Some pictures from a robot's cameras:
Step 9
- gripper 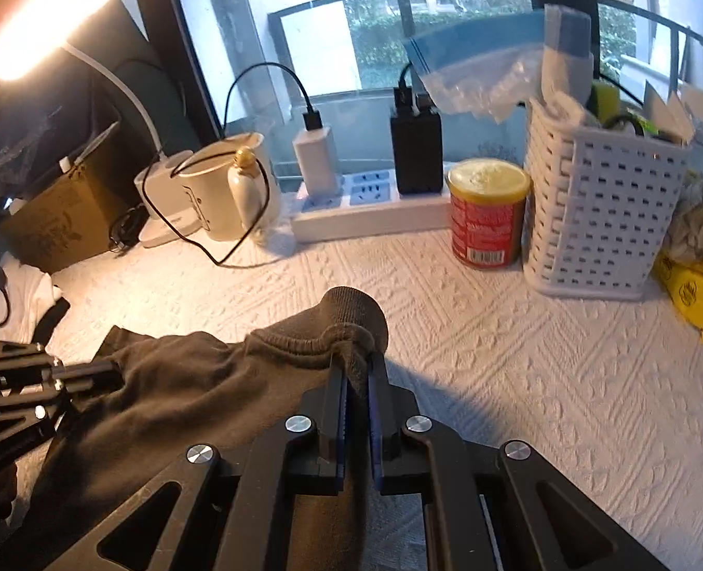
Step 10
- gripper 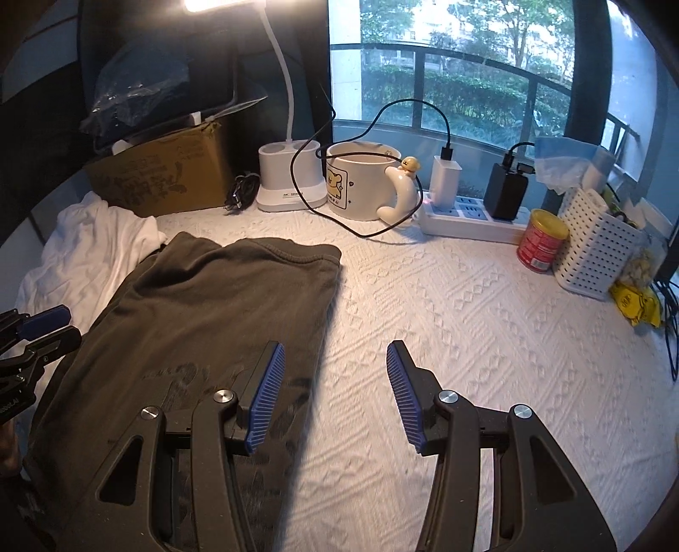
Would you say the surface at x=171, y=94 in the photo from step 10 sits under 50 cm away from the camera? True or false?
true
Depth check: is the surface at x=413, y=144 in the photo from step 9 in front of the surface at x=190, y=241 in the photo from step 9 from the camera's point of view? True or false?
true
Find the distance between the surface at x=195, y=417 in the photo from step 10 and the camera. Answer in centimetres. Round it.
6 cm
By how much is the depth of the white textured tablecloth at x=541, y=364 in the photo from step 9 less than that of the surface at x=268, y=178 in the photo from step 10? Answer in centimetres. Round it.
20 cm
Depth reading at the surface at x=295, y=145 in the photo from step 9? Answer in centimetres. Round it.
24 cm
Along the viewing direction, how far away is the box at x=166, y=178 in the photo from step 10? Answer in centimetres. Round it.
31 cm
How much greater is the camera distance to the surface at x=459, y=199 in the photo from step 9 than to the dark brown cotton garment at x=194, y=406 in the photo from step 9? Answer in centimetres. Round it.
5 cm
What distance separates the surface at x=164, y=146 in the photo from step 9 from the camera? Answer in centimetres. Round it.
33 cm
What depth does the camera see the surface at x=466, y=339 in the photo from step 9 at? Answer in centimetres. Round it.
18 cm
